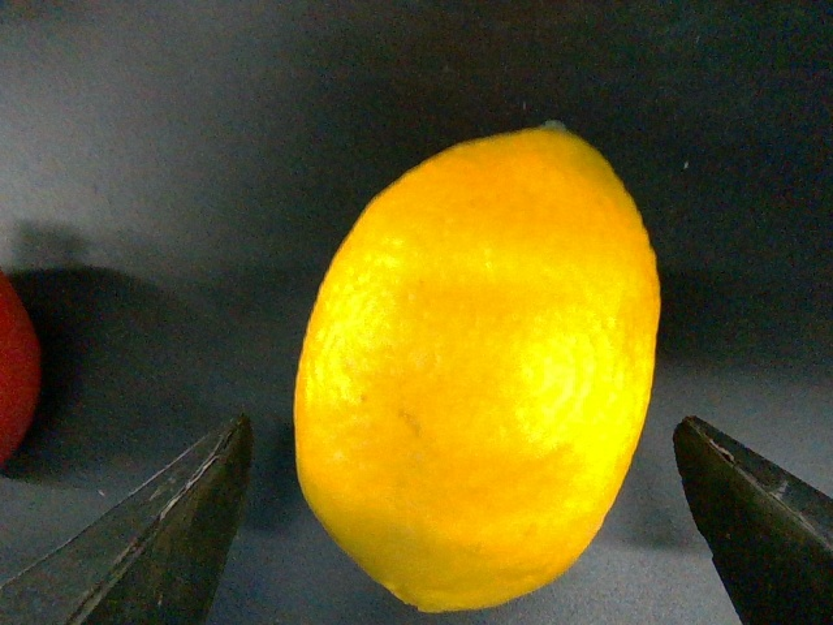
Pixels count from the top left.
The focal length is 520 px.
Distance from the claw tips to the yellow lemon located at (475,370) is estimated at 3.4cm.
